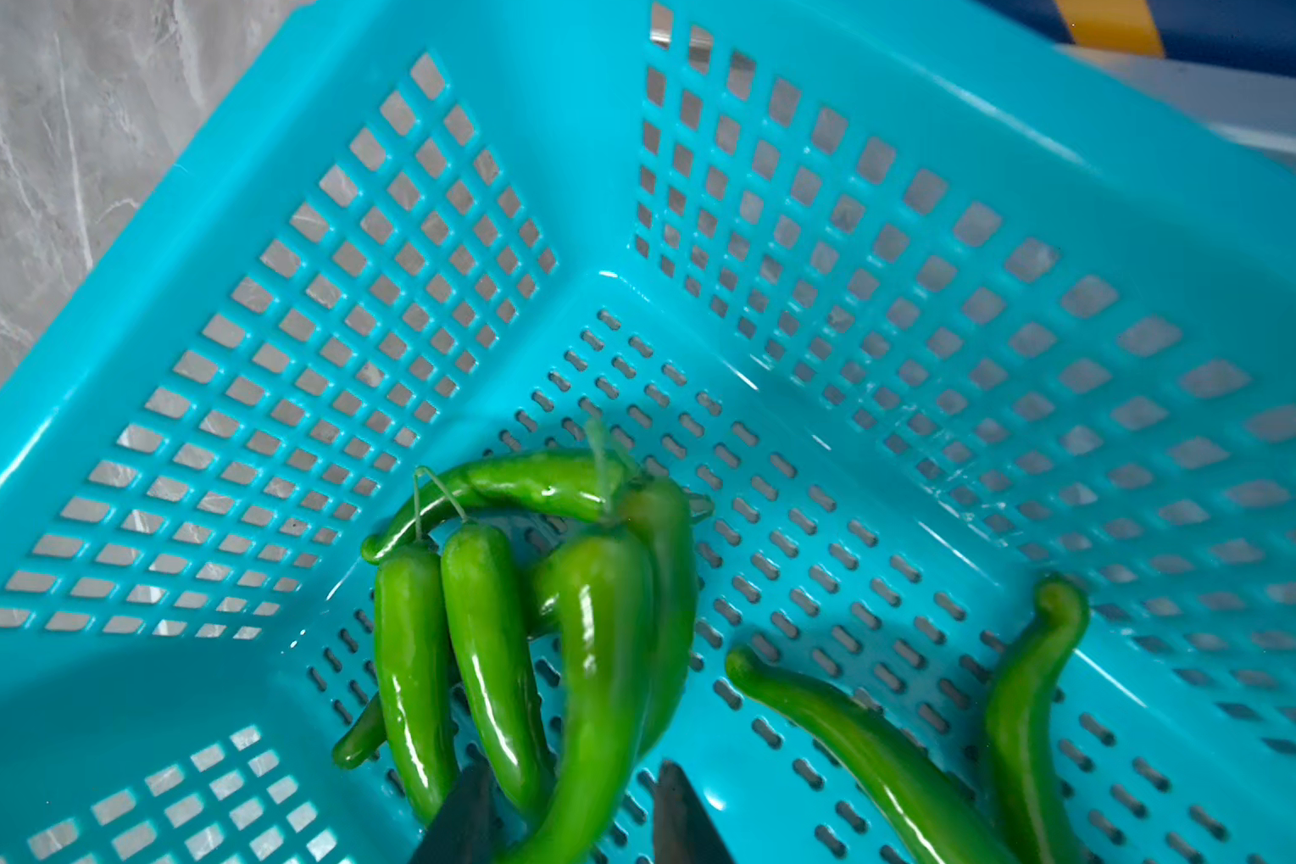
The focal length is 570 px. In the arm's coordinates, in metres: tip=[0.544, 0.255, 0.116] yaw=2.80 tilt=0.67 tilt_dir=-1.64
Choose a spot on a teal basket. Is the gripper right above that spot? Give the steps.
Teal basket: at (918, 194)
Spot straight below the gripper: (610, 737)
Offset right in the picture ~ 0.064 m
Offset up in the picture ~ 0.102 m
Picture right, in the arm's axes = (cos(yaw), sin(yaw)) = (cos(2.80), sin(2.80)) = (-0.942, 0.335)
Picture up, in the arm's axes = (-sin(yaw), cos(yaw)) = (-0.335, -0.942)
Move = offset right * picture right + offset up * picture up = 0.064 * (-0.942, 0.335) + 0.102 * (-0.335, -0.942) = (-0.094, -0.075) m
Goal = tip + move = (0.544, 0.255) + (-0.094, -0.075) = (0.450, 0.180) m
Distance to move = sqrt((-0.094)**2 + (-0.075)**2) = 0.120 m
Lined up (within 0.02 m)? 0.120 >= 0.02, so no
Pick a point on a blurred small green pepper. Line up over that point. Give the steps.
Blurred small green pepper: at (602, 644)
Spot straight below the gripper: (610, 737)
Offset right in the picture ~ -0.002 m
Offset up in the picture ~ 0.020 m
Picture right, in the arm's axes = (cos(yaw), sin(yaw)) = (cos(2.80), sin(2.80)) = (-0.942, 0.335)
Picture up, in the arm's axes = (-sin(yaw), cos(yaw)) = (-0.335, -0.942)
Move = offset right * picture right + offset up * picture up = -0.002 * (-0.942, 0.335) + 0.020 * (-0.335, -0.942) = (-0.005, -0.020) m
Goal = tip + move = (0.544, 0.255) + (-0.005, -0.020) = (0.539, 0.235) m
Distance to move = sqrt((-0.005)**2 + (-0.020)**2) = 0.021 m
Lined up before the move (within 0.02 m)? 0.021 >= 0.02, so no
